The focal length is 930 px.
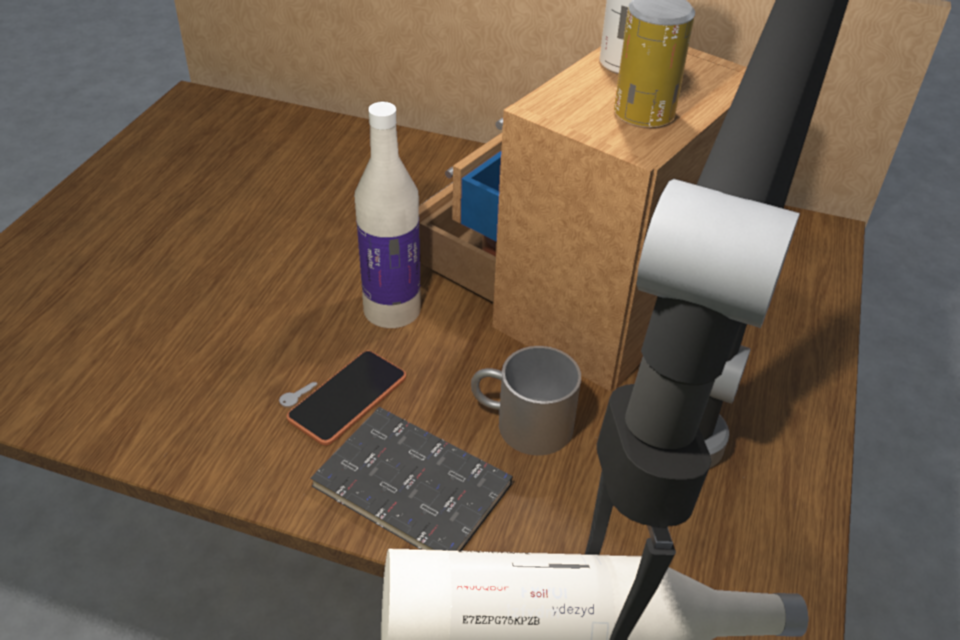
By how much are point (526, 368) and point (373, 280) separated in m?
0.229

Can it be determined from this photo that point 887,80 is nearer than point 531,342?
No

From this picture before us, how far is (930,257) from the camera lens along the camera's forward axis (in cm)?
248.8

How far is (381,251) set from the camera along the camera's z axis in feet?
3.688

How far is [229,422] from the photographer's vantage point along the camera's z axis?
108.7cm

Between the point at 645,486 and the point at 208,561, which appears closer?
the point at 645,486

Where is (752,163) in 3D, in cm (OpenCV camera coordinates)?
(14.8, -8.5, 50.2)

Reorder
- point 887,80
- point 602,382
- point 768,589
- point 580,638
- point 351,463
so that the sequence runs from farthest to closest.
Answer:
point 887,80 → point 602,382 → point 351,463 → point 768,589 → point 580,638

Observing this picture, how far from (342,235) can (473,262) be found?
0.793ft

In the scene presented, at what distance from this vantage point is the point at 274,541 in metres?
0.999

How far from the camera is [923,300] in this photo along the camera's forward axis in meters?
2.358

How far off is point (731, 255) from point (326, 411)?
2.353 ft

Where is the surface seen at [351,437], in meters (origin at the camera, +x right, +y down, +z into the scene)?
(-0.146, 0.134, 1.056)

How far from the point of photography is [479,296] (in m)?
1.262

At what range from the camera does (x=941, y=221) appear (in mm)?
2608

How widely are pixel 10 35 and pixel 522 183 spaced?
115.15 inches

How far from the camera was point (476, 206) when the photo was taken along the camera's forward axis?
3.770 feet
